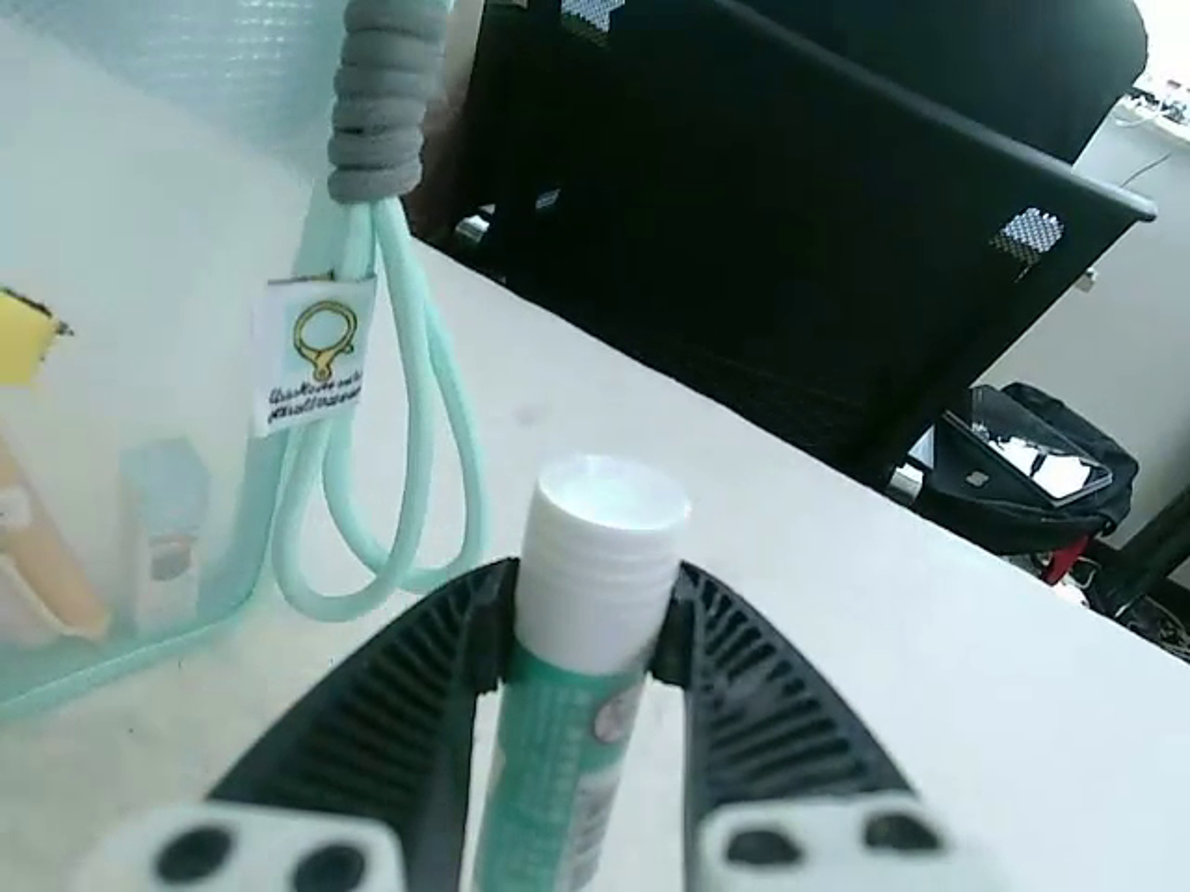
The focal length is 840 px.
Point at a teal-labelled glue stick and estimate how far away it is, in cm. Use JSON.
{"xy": [601, 556], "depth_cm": 11.4}
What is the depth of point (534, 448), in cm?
39.5
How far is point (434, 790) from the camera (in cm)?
8.7
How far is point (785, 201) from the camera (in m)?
0.598
